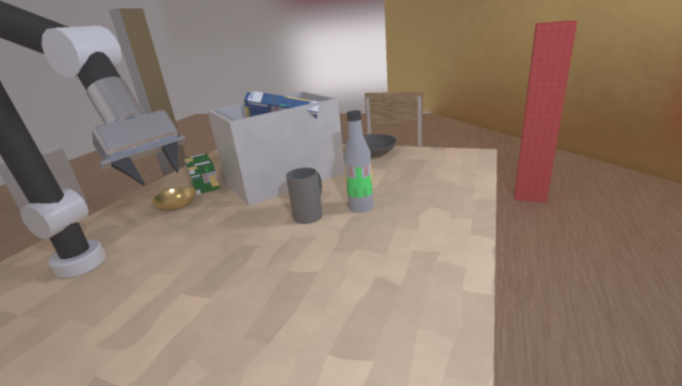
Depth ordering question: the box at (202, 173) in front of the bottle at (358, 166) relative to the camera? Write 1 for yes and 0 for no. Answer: 0
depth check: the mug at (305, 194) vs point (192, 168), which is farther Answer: Point (192, 168)
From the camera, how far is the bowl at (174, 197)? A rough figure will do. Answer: ~1011 mm
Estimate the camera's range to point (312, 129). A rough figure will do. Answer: ~977 mm
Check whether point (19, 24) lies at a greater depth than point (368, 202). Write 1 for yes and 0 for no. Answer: 0
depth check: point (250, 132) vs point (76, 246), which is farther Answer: Point (250, 132)
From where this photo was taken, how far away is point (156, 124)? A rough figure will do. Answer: ~574 mm
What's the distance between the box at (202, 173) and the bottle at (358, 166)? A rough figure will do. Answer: ~481 mm
